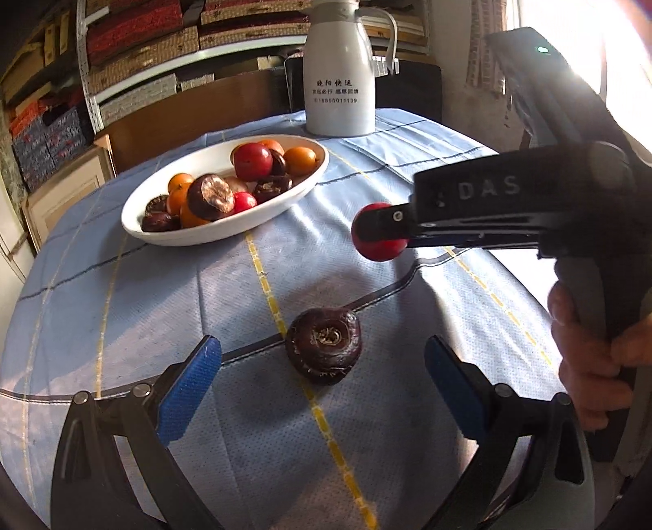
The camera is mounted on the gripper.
Measured against the white bowl located at column 211, row 159, the white jug falls to the right in the image.
Carrying the dark brown fruit located at column 322, row 339 to the white bowl located at column 211, row 159 means a horizontal move to the left in the frame.
Seen from the camera, the offset of the tomato located at column 252, row 159 from the dark brown fruit located at column 322, row 339 is 0.07 m to the left, 0.14 m up and 0.09 m forward.
